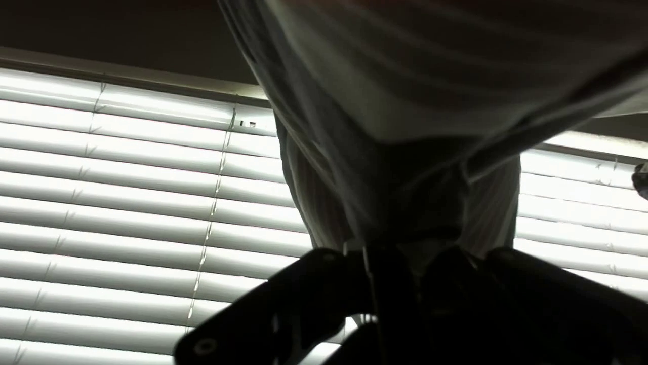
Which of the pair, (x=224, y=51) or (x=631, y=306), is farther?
(x=224, y=51)

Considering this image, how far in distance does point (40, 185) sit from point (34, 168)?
0.04m

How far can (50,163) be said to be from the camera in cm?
65.7

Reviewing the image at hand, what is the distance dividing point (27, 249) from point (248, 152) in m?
0.39

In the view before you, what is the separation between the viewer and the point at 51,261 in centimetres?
61.9

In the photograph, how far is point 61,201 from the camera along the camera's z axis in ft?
2.10

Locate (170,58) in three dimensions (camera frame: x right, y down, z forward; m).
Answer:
(-0.303, -0.241, 0.711)

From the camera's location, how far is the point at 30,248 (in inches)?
24.10

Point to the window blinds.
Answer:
(127, 228)

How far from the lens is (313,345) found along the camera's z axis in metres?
0.12

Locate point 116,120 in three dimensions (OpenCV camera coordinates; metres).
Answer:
(-0.395, -0.118, 0.692)

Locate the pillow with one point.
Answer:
(364, 66)

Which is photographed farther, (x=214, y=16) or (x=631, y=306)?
(x=214, y=16)

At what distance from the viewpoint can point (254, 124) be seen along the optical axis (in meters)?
0.73

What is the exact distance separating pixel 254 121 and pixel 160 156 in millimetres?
186

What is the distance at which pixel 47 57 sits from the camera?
68.8cm

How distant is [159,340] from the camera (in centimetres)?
60.5

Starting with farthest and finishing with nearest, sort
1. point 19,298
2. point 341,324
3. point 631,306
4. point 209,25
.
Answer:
point 209,25 > point 19,298 > point 341,324 > point 631,306

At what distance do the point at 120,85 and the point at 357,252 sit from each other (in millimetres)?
728
